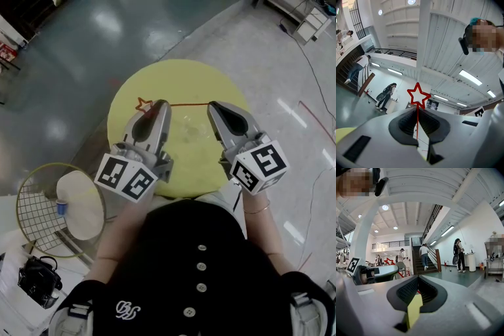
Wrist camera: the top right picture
Comparing the spot at column 428, row 51 and the star at column 418, row 95, the more distant object is the star at column 418, row 95.
Between the spot at column 438, row 41 and the spot at column 378, row 113, the one that lies farther from the camera is the spot at column 378, row 113.
The distance from the camera to the spot at column 393, row 43 is 4.49 m.
Measured from the camera, the spot at column 390, row 50 is 2.81 m away.
